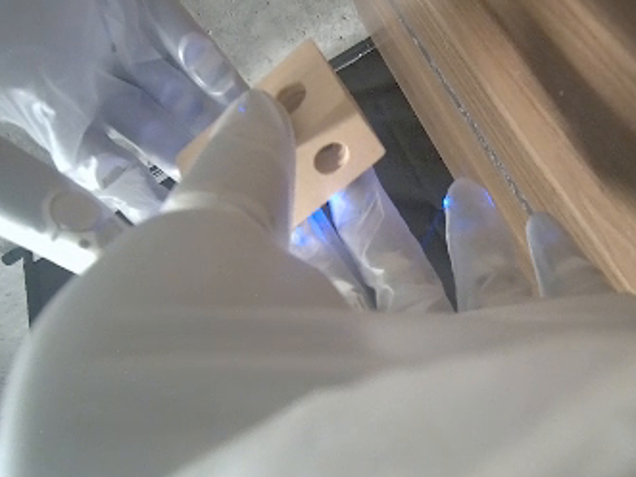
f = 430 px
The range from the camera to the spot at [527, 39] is 19 cm.
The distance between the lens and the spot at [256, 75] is 88 cm.
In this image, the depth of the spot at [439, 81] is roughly 41 cm.
